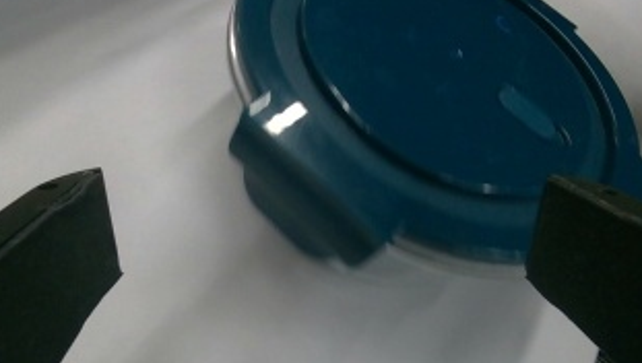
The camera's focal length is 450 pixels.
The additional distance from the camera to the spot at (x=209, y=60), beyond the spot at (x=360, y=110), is 0.086 m.
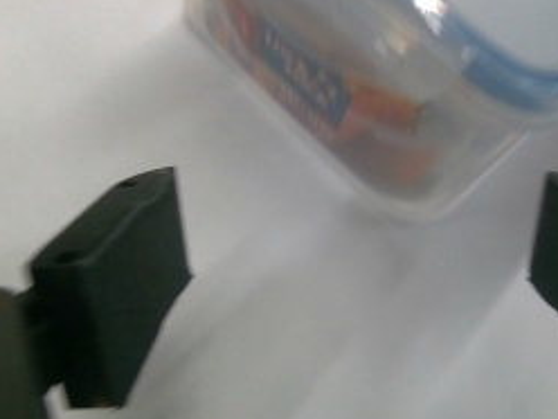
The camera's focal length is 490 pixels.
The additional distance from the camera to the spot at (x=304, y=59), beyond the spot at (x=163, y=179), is 0.042 m.
